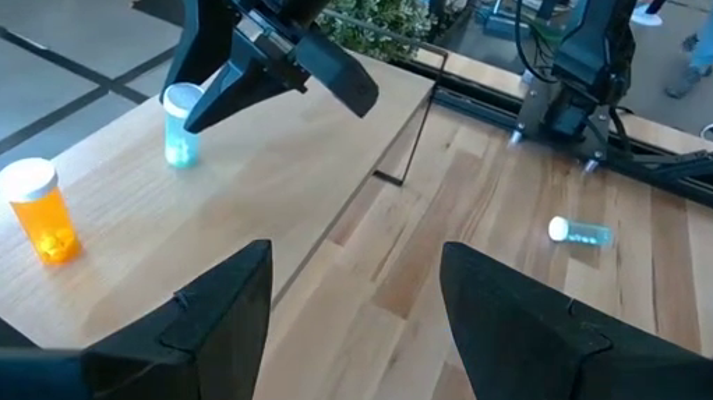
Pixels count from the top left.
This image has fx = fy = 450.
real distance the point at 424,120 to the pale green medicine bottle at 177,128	438 millimetres
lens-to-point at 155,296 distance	252 millimetres
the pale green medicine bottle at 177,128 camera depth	304 millimetres
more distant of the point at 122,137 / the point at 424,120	the point at 424,120
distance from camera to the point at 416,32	577 millimetres
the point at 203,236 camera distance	285 millimetres
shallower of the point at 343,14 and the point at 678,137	the point at 343,14
